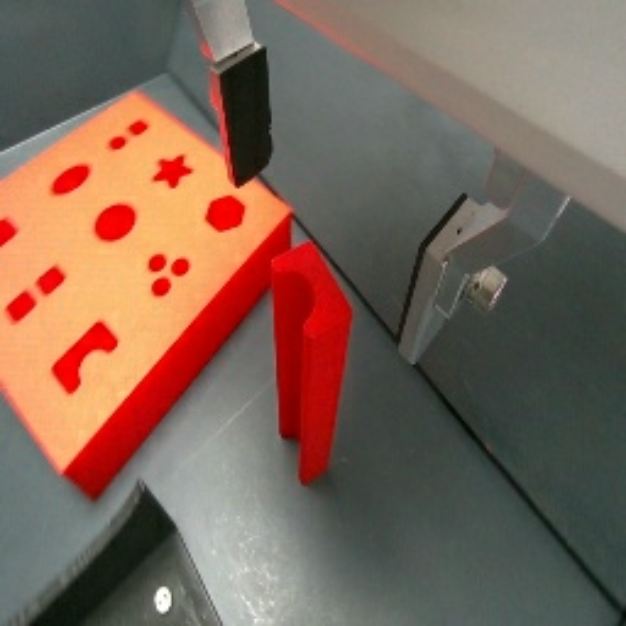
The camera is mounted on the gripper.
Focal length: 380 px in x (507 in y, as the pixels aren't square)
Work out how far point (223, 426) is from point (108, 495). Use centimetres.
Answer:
About 8.9 centimetres apart.
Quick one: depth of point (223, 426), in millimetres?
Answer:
The camera is 302 millimetres from point (223, 426).
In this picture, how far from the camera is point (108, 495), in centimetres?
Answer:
The camera is 27.6 centimetres from point (108, 495).
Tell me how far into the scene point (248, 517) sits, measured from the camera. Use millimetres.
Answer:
Estimated at 272 millimetres.
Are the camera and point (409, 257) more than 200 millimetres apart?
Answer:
yes
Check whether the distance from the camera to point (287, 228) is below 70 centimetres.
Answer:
yes
